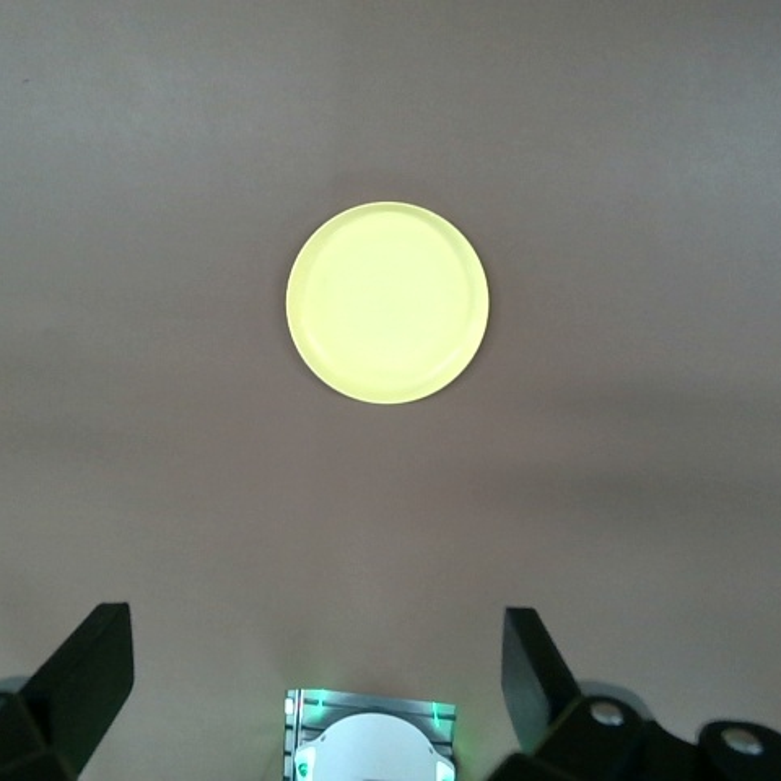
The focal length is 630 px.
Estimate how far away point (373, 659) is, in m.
0.686
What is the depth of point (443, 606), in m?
0.664
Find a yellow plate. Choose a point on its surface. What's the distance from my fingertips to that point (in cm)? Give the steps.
Where the fingertips would meet: at (325, 622), depth ≈ 16.4 cm
Yellow plate: at (386, 288), depth ≈ 58.3 cm
Ahead = object depth - fingertip depth = 58.3 - 16.4 = 41.9 cm
Right of the fingertips ≈ 2.9 cm
Down from the fingertips ≈ -15.6 cm
Total distance = sqrt(ahead^2 + right^2 + down^2) = sqrt(41.9^2 + 2.9^2 + (-15.6)^2) = 44.8 cm
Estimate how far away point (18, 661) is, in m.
0.716
